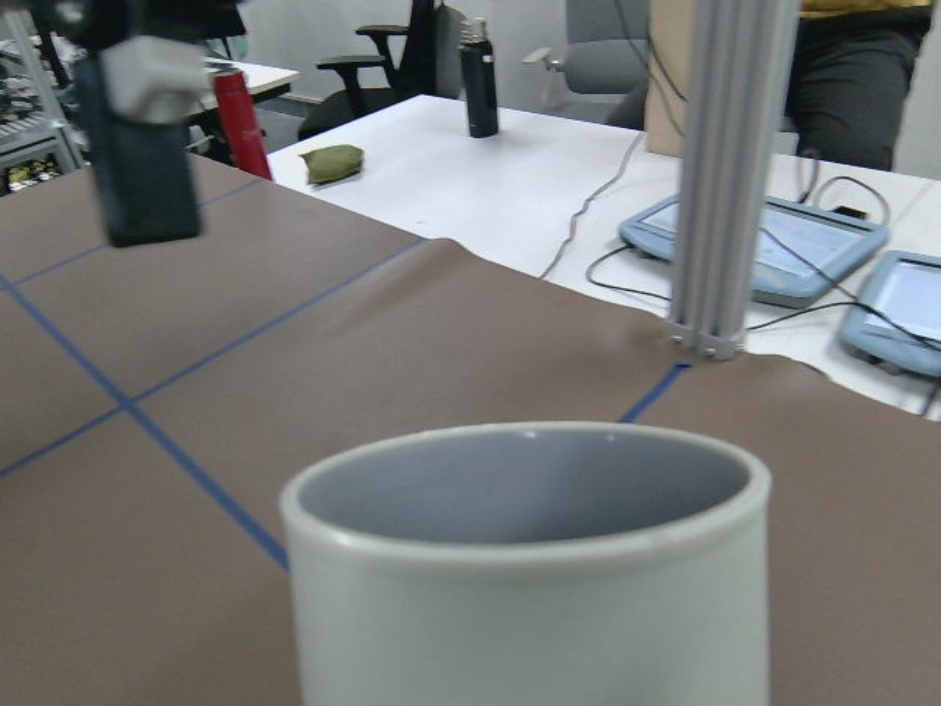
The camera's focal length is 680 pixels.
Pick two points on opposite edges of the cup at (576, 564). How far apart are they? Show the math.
Actual size ≈ 9.5 cm
Edges: (290, 564), (766, 564)
Apparent size = 766 − 290 = 476 px
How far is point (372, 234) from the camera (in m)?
0.90
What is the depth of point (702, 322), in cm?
59.8
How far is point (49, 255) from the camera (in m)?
0.98
